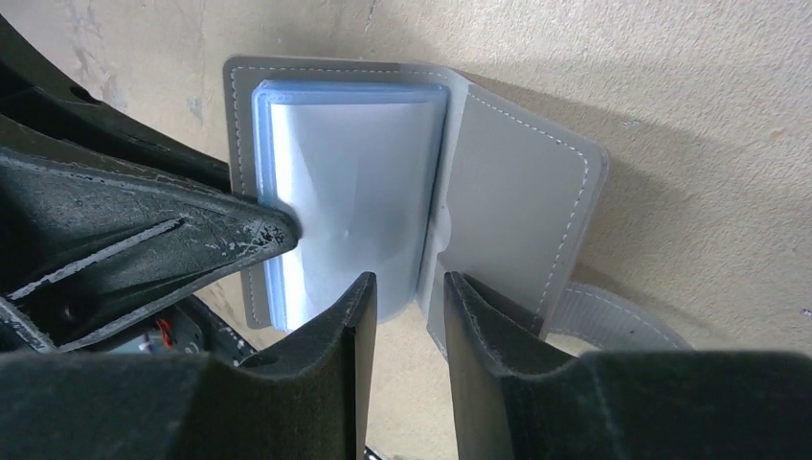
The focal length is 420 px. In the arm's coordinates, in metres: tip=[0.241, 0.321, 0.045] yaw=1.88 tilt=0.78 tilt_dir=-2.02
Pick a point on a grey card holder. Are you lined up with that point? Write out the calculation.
Grey card holder: pixel (523, 172)
Where the gripper would land if it went straight down: (435, 262)
Gap right in the picture ≈ 0.037 m
Gap up in the picture ≈ 0.045 m
Picture right, in the arm's axes = (cos(yaw), sin(yaw)) = (cos(1.88), sin(1.88)) = (-0.304, 0.953)
Picture up, in the arm's axes = (-sin(yaw), cos(yaw)) = (-0.953, -0.304)
Move = gap right * picture right + gap up * picture up = 0.037 * (-0.304, 0.953) + 0.045 * (-0.953, -0.304) = (-0.054, 0.022) m
Target = tip + move = (0.241, 0.321) + (-0.054, 0.022) = (0.187, 0.343) m
Distance to move = sqrt((-0.054)^2 + 0.022^2) = 0.058 m
Lined up (within 0.02 m)? 0.058 >= 0.02, so no
